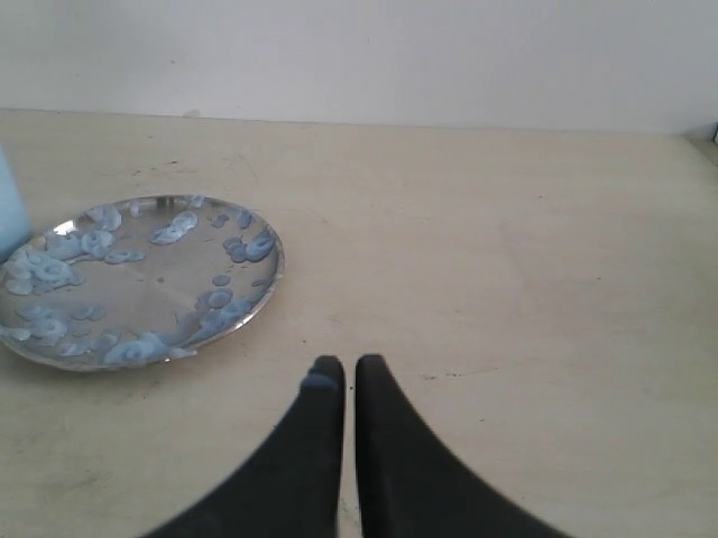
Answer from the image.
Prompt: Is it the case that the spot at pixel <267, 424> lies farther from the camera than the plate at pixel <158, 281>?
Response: Nope.

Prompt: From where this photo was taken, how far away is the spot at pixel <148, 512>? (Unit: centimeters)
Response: About 27 centimeters.

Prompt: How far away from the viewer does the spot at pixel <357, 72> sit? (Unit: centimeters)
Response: About 65 centimeters.

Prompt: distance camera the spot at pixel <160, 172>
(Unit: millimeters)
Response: About 575 millimeters.

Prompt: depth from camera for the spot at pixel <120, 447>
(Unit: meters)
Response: About 0.30 meters.

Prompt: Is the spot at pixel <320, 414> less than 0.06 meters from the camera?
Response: Nope.

